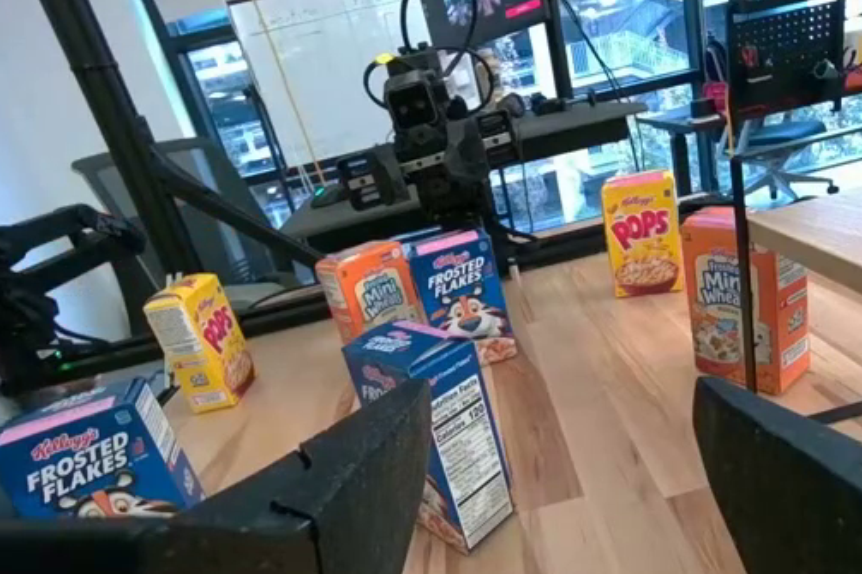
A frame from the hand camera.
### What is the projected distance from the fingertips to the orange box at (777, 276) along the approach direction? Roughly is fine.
24 centimetres

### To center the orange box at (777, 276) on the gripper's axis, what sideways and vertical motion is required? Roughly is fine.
Right 16 centimetres and down 5 centimetres

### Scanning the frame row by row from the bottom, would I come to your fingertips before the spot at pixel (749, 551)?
No

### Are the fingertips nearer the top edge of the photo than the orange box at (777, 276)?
No

